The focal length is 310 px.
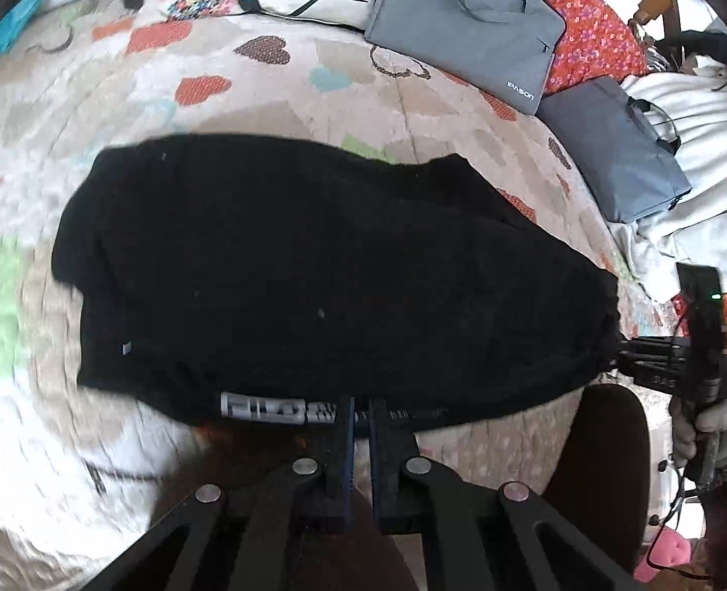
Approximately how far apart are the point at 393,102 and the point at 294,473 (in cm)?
37.5

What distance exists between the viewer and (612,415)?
9.07 inches

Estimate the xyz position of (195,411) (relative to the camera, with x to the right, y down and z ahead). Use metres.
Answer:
(-0.088, 0.059, 0.139)

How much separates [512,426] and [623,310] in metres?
0.34

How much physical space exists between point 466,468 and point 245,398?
17.1 cm

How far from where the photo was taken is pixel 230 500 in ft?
0.19

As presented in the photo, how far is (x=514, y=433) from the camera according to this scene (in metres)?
0.22

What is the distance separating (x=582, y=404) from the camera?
26.6 cm

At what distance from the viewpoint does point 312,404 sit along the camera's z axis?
0.16 meters

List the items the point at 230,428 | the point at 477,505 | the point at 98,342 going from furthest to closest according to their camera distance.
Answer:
the point at 230,428 > the point at 98,342 > the point at 477,505

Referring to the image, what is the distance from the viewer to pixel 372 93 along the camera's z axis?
31.6 centimetres

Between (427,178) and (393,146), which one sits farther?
(393,146)

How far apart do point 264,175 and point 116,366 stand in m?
0.13

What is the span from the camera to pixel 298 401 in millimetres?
157

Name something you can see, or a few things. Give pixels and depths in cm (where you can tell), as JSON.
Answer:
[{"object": "black pants", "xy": [312, 285], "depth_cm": 16.0}, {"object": "heart-patterned quilt", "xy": [108, 106]}, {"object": "grey printed label", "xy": [266, 405], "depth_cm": 15.1}, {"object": "white garment", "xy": [709, 157]}]

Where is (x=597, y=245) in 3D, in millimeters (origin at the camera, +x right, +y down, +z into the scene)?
(406, -97, 430)

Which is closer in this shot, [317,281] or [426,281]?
[317,281]

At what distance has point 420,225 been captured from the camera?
0.663 feet
